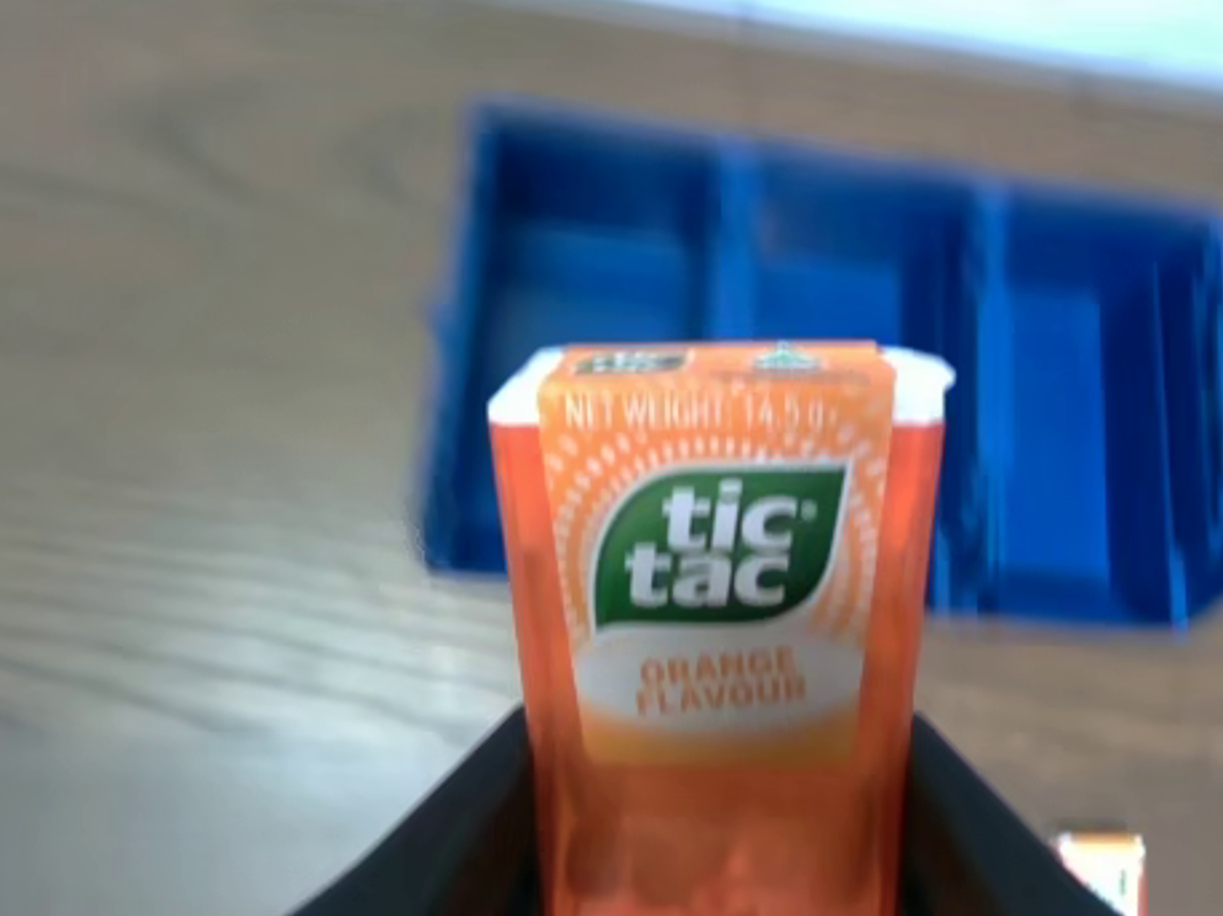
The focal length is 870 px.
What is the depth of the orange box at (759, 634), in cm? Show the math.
Physical span ≈ 3.5 cm
Edges: (519, 634), (919, 634)
Span in the image = 919 − 519 = 400 px
Depth = focal length × physical span ÷ span in the image = 870 × 3.5 ÷ 400 = 7.6 cm
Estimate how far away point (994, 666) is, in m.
0.36
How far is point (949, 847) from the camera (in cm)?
6.8
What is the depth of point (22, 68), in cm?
36.0
